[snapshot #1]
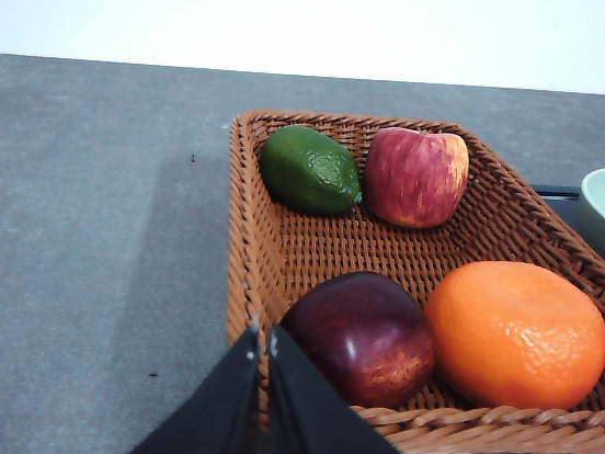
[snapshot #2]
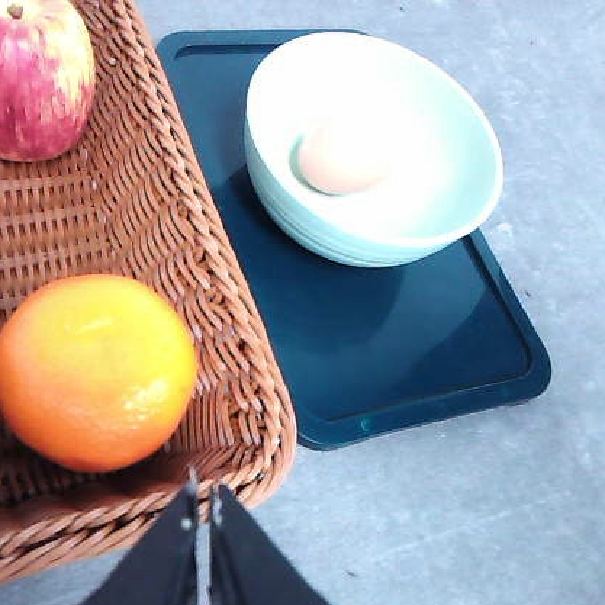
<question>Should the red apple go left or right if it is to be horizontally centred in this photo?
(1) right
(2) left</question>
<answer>(1)</answer>
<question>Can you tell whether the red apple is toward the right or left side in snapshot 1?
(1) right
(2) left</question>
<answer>(1)</answer>
